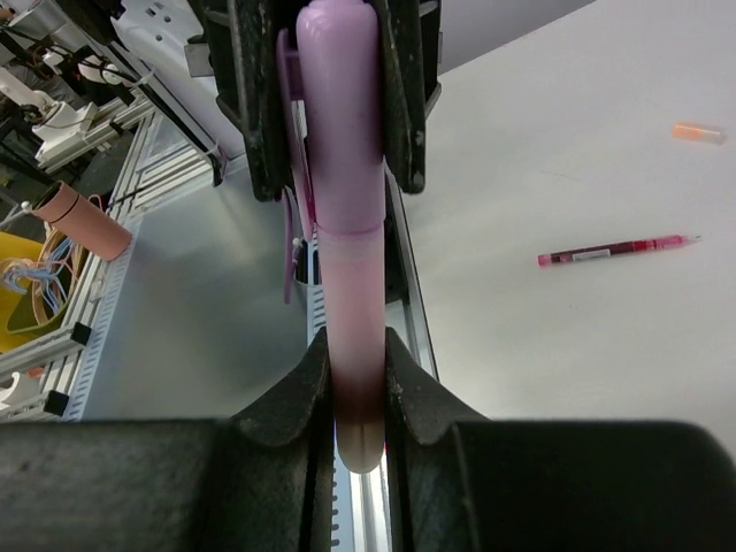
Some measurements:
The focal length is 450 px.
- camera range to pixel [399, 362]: 0.111 m
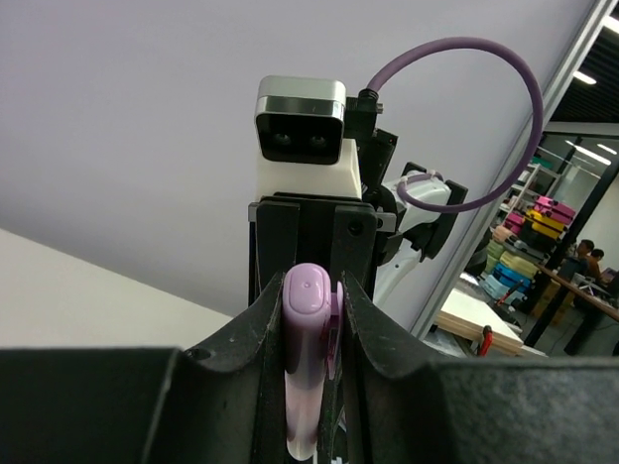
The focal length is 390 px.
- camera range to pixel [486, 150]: 0.747 m
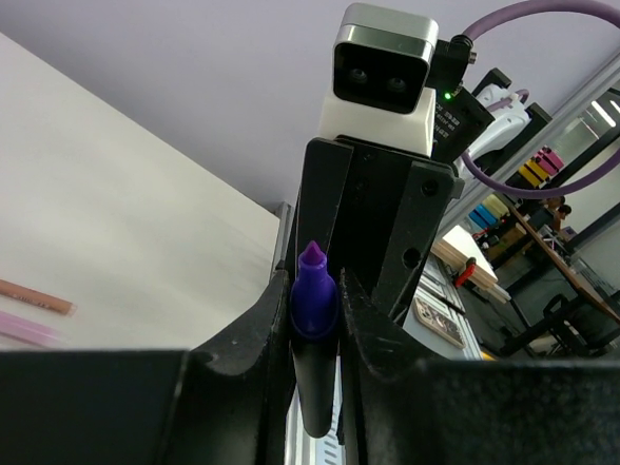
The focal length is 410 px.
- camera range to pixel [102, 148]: 0.606 m
